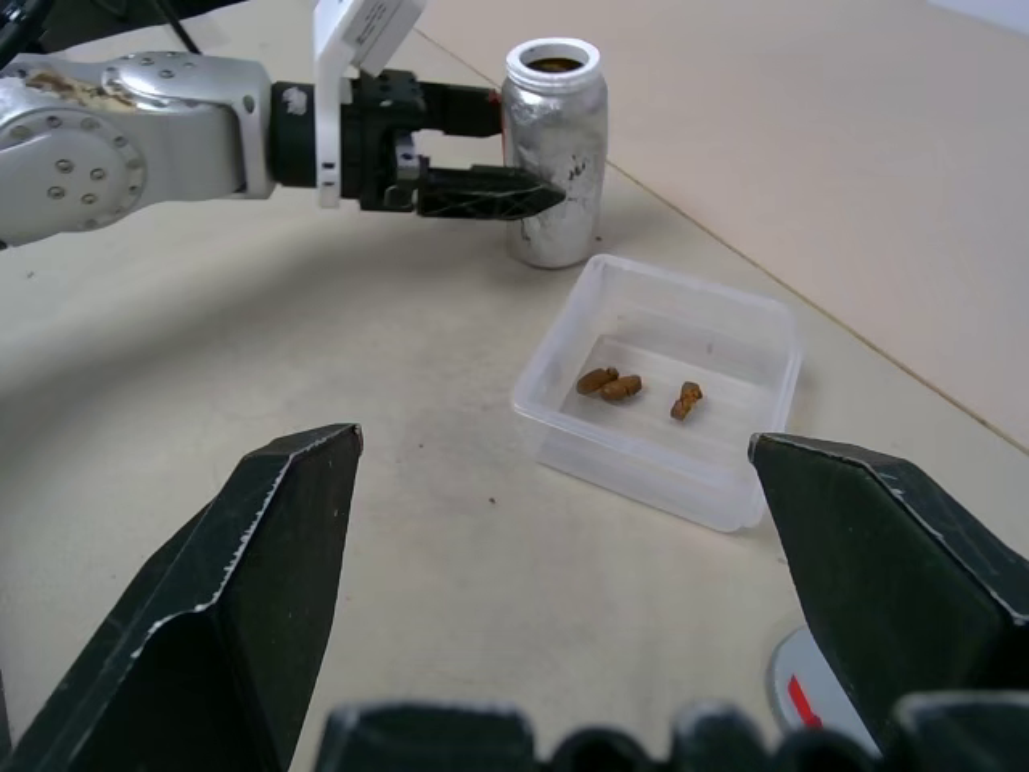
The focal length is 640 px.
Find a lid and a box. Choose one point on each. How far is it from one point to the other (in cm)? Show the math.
Lid: pixel (798, 692), depth ≈ 22.0 cm
Box: pixel (664, 391), depth ≈ 30.7 cm
Gap across the image ≈ 10.8 cm
Depth gap = 30.7 − 22.0 = 8.7 cm
Straight-line distance = √(gap across the image² + depth gap²) = √(10.8² + 8.7²) = 13.9 cm
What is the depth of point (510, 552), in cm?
25.6
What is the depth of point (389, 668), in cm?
22.7
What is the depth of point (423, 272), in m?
0.367
